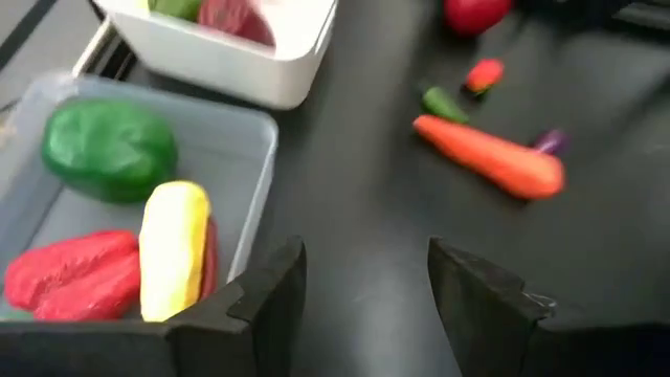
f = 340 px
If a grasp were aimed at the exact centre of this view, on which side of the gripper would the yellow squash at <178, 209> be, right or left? left
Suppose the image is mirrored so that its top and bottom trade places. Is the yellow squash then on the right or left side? left
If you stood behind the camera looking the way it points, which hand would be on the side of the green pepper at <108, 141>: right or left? left
